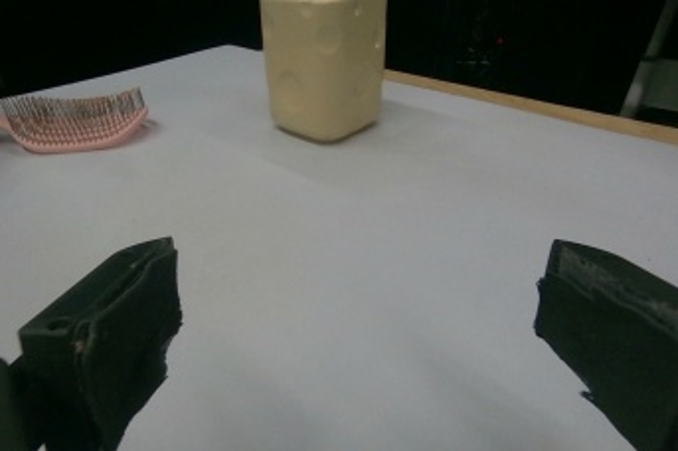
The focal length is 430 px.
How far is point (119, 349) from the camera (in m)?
0.071
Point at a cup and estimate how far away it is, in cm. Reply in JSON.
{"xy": [325, 66], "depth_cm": 32.1}
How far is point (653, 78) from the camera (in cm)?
134.4
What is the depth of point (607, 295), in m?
0.072
